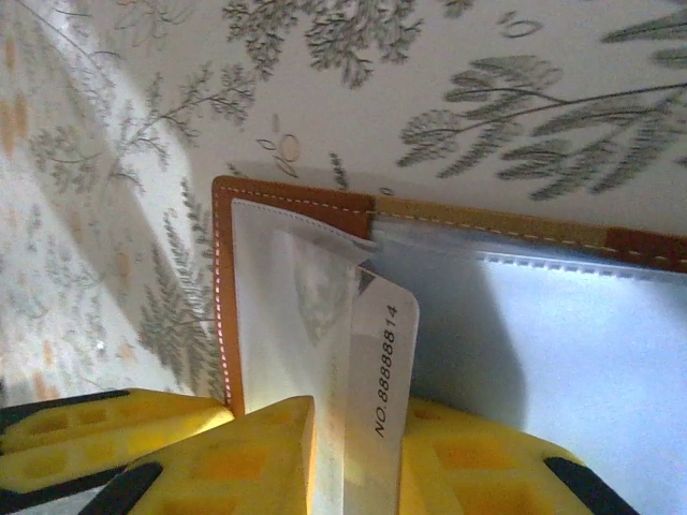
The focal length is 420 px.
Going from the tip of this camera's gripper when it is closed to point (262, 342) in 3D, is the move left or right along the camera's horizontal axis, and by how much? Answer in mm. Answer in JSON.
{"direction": "left", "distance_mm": 26}

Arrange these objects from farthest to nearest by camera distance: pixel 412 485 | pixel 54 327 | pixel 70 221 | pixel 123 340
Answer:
pixel 54 327 → pixel 70 221 → pixel 123 340 → pixel 412 485

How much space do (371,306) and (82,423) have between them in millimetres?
109

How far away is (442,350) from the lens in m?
0.088

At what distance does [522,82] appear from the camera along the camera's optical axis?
0.073m

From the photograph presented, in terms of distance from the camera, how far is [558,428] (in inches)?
3.01

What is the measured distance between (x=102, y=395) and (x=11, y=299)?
0.299 metres

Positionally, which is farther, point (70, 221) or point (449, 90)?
point (70, 221)

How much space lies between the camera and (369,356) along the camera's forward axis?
81 mm

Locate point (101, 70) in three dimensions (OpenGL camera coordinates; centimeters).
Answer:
(-10.8, 8.2, -18.2)

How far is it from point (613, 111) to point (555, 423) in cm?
5.5

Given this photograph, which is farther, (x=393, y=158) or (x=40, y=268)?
(x=40, y=268)

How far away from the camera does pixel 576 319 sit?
0.072 m

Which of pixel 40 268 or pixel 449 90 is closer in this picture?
pixel 449 90

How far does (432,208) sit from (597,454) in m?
0.054

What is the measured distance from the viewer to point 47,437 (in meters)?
0.120

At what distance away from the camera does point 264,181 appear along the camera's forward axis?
12.1 cm

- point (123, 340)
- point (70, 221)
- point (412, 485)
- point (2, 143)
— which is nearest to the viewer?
point (412, 485)

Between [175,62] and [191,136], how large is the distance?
0.087 feet

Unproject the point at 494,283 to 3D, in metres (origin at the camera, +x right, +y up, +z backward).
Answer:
(0.028, -0.005, -0.079)

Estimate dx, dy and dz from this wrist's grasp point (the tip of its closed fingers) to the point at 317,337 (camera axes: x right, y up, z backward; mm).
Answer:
(-8, 17, -6)

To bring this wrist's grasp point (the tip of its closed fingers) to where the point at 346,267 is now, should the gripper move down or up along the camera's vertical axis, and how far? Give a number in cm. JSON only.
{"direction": "up", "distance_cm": 3.3}

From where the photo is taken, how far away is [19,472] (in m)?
0.105

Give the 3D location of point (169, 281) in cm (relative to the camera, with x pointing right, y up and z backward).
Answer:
(-7.1, -1.0, -16.7)

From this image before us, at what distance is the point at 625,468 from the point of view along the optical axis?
0.070 m

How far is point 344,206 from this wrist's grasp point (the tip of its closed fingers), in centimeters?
4.8

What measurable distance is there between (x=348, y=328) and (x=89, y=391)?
0.237 m
